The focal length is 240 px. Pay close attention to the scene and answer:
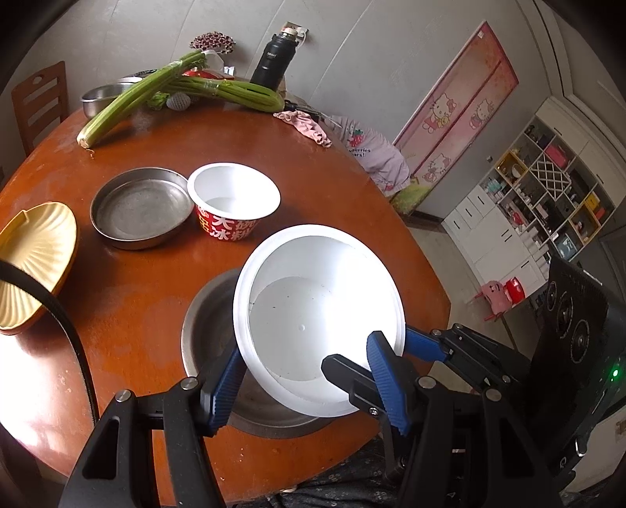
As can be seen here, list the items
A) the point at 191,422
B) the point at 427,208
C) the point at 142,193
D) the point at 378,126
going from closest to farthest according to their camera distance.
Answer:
the point at 191,422, the point at 142,193, the point at 378,126, the point at 427,208

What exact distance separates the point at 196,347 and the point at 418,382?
0.453ft

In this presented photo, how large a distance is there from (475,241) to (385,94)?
2218 millimetres

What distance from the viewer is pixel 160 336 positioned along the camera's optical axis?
6.86 inches

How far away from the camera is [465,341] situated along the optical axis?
141 mm

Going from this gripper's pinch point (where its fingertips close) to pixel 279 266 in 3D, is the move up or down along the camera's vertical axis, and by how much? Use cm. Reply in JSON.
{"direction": "up", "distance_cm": 3.9}

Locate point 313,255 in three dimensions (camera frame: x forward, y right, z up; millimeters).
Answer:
(155, 2, 12)

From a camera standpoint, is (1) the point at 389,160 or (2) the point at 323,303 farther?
(1) the point at 389,160

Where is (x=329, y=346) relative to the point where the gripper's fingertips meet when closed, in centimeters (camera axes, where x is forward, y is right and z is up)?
(3.1, 1.3, -1.6)

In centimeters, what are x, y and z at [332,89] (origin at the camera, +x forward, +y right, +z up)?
(104.8, 12.5, 102.8)

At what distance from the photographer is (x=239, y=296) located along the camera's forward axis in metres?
0.11

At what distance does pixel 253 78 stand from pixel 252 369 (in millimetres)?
851

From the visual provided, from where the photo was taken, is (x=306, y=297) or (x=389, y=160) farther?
(x=389, y=160)

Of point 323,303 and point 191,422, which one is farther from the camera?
point 323,303

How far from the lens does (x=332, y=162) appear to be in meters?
0.54

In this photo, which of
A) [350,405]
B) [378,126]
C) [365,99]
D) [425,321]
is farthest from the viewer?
[378,126]

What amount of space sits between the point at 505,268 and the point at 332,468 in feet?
9.96

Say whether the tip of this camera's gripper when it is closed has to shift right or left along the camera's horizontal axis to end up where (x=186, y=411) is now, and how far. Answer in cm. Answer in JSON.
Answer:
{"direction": "left", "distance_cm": 3.8}

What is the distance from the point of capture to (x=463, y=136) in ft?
5.17

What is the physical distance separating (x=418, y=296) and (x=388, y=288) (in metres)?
0.25

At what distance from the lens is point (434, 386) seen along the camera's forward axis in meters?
0.07

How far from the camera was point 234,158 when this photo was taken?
38.0cm

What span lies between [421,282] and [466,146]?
2213mm

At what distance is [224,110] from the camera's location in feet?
1.66

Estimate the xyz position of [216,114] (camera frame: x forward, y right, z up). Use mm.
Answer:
(471, -235, 397)

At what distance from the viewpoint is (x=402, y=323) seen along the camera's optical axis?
0.14m

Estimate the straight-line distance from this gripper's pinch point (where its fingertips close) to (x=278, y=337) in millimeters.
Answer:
30
